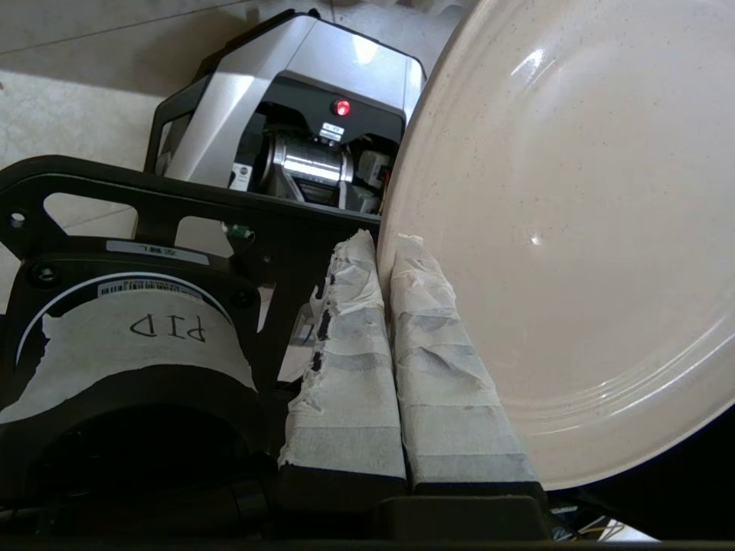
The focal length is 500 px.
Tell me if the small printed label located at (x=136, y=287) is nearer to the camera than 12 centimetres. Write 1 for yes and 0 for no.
0
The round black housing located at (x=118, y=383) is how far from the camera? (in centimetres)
About 13.0 centimetres.
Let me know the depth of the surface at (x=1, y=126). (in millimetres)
Somewhere near 889 millimetres.
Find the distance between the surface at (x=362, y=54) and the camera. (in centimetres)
Maybe 83.7 centimetres.
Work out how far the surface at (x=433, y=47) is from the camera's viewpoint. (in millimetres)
That's 1168 millimetres.
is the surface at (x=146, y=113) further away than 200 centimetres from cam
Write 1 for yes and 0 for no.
0
